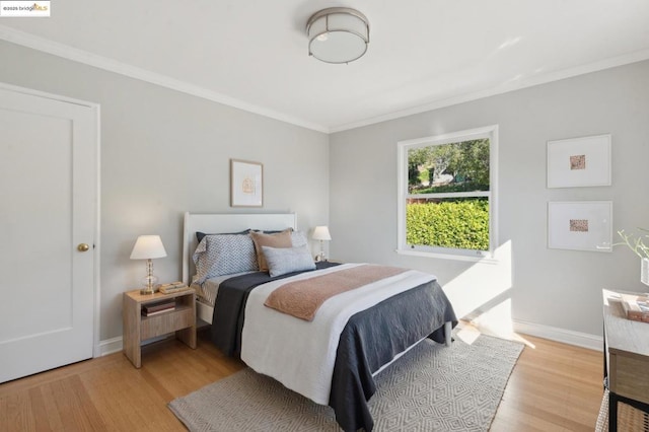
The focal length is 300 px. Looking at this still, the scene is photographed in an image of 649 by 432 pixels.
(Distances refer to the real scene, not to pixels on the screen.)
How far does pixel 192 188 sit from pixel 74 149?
1008 millimetres

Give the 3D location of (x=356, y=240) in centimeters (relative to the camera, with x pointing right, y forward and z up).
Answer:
(47, 450, -37)

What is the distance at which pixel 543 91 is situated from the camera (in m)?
2.97

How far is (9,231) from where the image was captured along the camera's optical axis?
2250 millimetres

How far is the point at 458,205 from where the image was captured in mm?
3633

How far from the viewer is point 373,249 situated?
430cm

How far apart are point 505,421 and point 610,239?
1.92 m

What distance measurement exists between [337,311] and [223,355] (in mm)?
1413

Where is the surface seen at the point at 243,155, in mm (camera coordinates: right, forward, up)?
(-983, 3711, 736)

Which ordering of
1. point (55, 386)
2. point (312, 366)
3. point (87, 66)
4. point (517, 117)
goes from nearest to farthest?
point (312, 366), point (55, 386), point (87, 66), point (517, 117)

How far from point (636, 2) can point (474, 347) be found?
9.18ft

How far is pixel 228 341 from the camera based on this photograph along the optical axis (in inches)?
95.6

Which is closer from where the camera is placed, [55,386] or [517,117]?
[55,386]

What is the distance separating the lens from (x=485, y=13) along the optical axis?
2.03 meters

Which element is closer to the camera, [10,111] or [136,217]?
[10,111]

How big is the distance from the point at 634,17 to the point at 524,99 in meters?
1.00

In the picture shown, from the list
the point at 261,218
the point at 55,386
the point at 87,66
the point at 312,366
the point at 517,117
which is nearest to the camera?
the point at 312,366

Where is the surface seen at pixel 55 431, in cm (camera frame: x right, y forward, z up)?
(-156, 176, -125)

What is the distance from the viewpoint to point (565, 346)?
283 cm

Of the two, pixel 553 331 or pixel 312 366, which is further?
pixel 553 331

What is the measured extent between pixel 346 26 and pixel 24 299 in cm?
307

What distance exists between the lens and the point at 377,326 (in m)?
1.99

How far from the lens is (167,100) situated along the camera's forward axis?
120 inches
